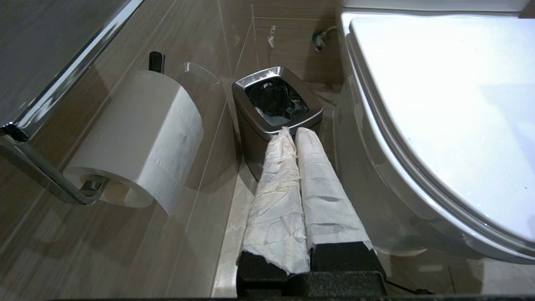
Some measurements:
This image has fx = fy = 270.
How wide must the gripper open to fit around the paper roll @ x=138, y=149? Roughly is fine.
The paper roll @ x=138, y=149 is approximately 9 cm in width.
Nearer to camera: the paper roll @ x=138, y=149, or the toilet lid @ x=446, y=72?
Looking at the paper roll @ x=138, y=149 and the toilet lid @ x=446, y=72, the camera sits closer to the paper roll.
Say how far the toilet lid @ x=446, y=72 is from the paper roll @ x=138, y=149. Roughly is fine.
The straight-line distance between the toilet lid @ x=446, y=72 and the paper roll @ x=138, y=149 is 51 cm.
